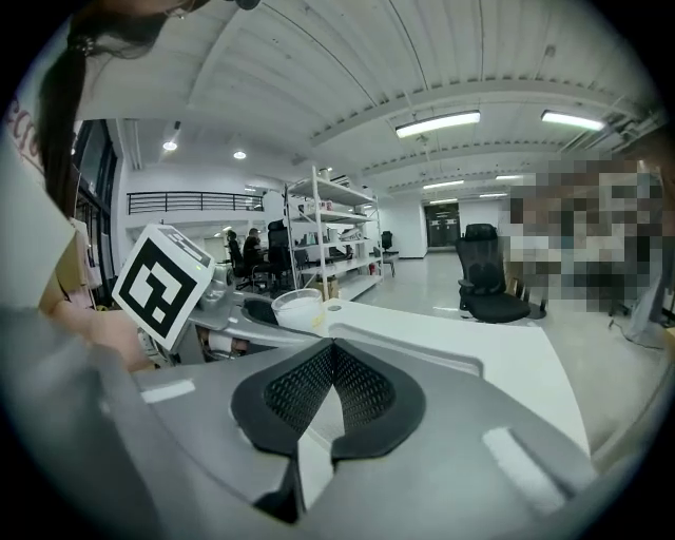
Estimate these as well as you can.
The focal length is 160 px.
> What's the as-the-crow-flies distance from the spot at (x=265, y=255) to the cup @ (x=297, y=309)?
They're about 9.6 feet apart.
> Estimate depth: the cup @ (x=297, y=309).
Roughly 0.5 feet.
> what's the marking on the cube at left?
It has a black-and-white square fiducial-style marker on it.
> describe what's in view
A fisheye view over a gripper's dark jaws shows a white table with a whitish tub on it, a hand and a marker cube at left, and an office with shelving, black chairs and people in the back.
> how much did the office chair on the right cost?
Can't tell the chair's price from a photo.
